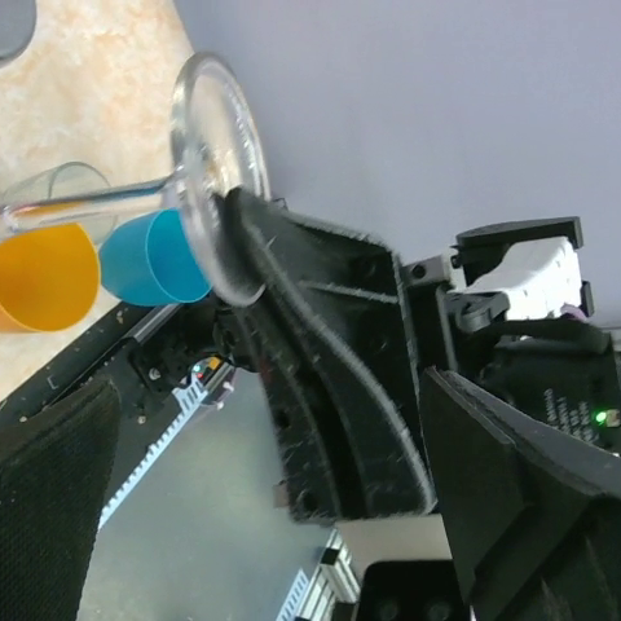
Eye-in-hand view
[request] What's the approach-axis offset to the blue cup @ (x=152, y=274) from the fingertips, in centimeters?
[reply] 21.9 cm.
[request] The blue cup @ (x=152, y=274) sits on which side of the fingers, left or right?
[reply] Left.
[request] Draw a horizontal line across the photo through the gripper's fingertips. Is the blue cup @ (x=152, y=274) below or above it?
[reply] Above.
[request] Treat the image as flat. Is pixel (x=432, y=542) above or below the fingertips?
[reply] Below.
